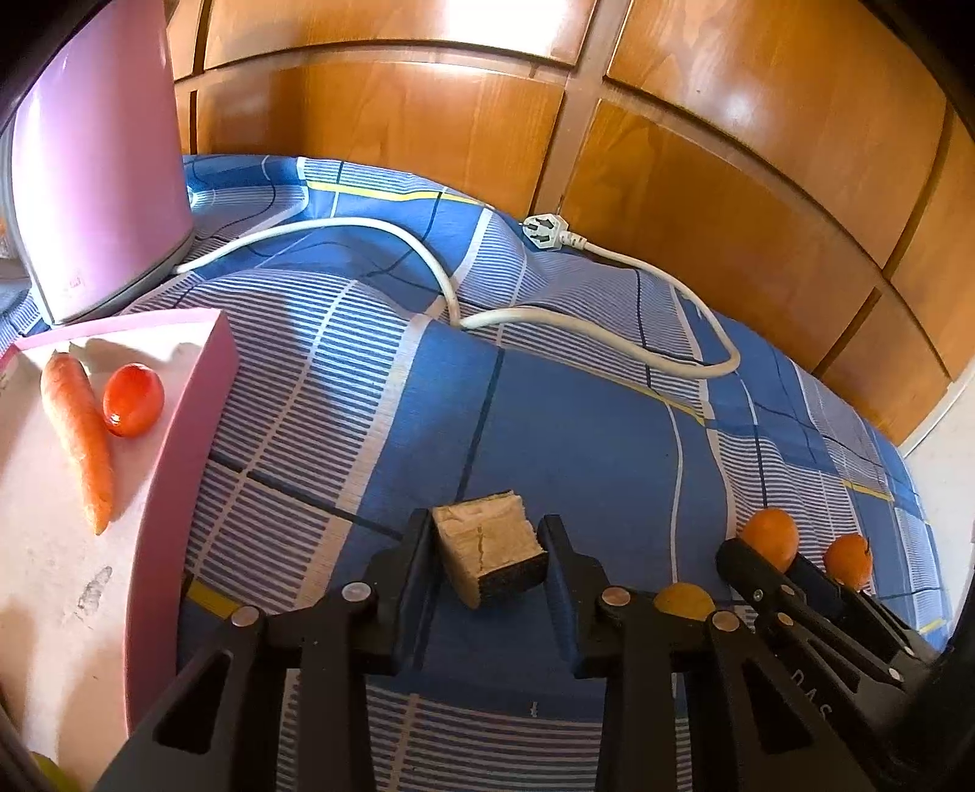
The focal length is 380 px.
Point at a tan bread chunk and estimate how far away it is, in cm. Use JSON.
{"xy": [485, 552], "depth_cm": 9.8}
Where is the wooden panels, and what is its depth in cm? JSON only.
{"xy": [719, 201], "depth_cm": 23.2}
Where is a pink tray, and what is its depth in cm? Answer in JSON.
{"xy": [183, 439], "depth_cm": 9.1}
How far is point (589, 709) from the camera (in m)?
0.093
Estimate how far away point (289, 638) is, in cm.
6.4
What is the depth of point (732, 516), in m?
0.154
